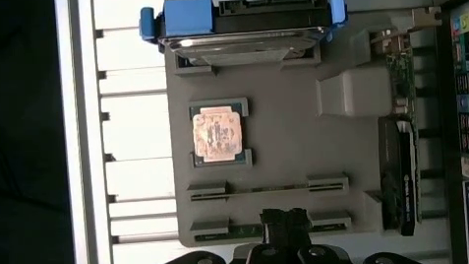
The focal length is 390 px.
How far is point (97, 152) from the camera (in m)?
0.370
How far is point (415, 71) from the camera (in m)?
0.375
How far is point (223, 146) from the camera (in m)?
0.349
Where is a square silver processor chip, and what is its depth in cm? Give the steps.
Location: (217, 137)
Endpoints: (215, 107), (219, 160)
Apparent size = sqrt((219 - 215)**2 + (160 - 107)**2) = 53 px
Actual size ~ 4.8 cm
Depth = focal length * actual size / apparent size = 390 * 4.8 / 53 = 35.3 cm
